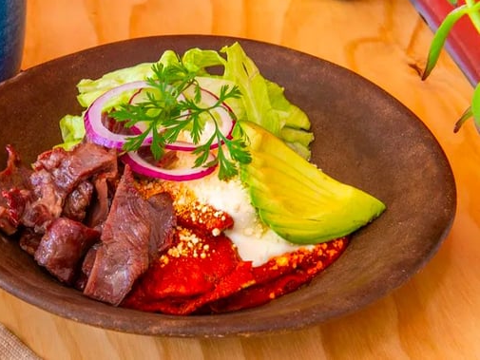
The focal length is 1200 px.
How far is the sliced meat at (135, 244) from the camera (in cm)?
62.5
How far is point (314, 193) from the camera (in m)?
0.64
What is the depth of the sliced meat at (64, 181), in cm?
65.3
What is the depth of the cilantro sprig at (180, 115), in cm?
66.6
